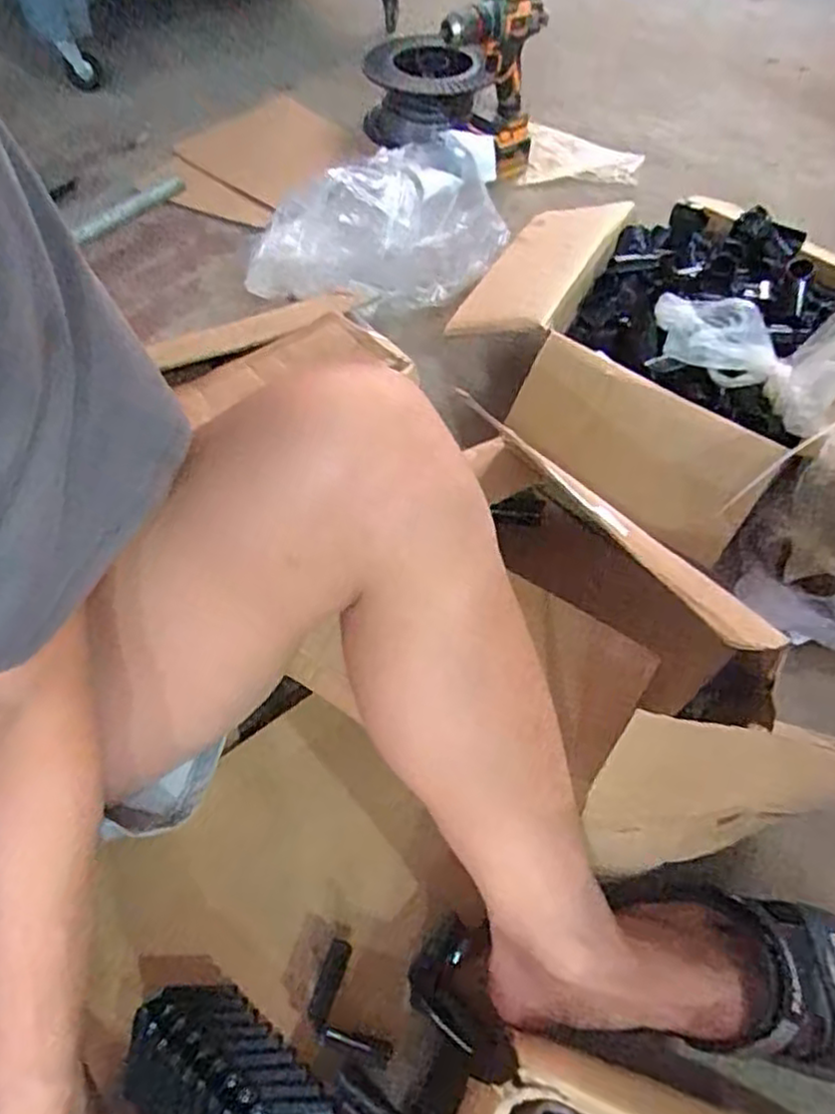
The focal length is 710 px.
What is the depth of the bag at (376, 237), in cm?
94.4
